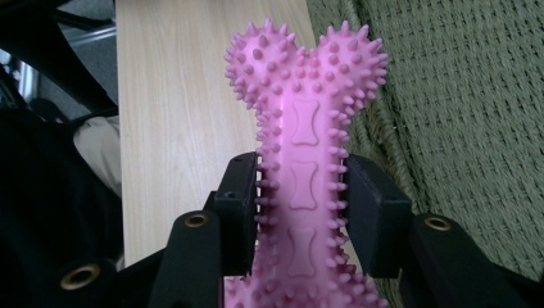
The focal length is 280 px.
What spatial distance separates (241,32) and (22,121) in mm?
342

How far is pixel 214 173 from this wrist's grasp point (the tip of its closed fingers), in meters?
0.182

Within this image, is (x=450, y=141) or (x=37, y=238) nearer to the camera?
(x=450, y=141)

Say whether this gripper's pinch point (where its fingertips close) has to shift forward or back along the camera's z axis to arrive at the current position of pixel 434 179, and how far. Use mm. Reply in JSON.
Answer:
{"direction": "forward", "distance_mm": 132}

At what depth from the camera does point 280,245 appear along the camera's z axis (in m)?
0.075

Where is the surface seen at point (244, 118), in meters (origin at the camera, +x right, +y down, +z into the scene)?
(-0.028, -0.038, 0.292)

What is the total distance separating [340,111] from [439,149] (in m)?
0.215

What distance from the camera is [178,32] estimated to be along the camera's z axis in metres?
0.339

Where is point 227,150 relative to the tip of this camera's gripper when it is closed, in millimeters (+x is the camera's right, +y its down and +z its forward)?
(-53, -12, 174)

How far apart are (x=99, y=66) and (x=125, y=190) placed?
1208 millimetres

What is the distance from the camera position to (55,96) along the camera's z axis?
1.215 metres

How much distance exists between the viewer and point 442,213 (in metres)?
0.235

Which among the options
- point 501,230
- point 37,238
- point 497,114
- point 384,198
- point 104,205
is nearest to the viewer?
point 384,198

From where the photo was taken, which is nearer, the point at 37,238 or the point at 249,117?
the point at 249,117

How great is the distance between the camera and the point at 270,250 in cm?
7.6

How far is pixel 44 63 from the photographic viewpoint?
0.448m

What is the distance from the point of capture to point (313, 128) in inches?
3.09

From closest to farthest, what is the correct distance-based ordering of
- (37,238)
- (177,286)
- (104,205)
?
1. (177,286)
2. (37,238)
3. (104,205)

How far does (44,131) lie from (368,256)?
0.485 m

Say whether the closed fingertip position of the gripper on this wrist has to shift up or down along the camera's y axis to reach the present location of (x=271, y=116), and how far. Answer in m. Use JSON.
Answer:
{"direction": "up", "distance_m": 0.019}

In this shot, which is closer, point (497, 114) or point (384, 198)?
point (384, 198)

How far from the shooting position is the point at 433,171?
0.247 m

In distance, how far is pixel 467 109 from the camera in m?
0.257

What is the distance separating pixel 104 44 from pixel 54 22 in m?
1.005

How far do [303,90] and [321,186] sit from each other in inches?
1.09

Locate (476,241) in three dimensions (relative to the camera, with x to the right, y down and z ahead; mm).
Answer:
(169, 71, 226)

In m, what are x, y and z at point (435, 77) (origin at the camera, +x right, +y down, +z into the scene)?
(0.161, -0.076, 0.271)
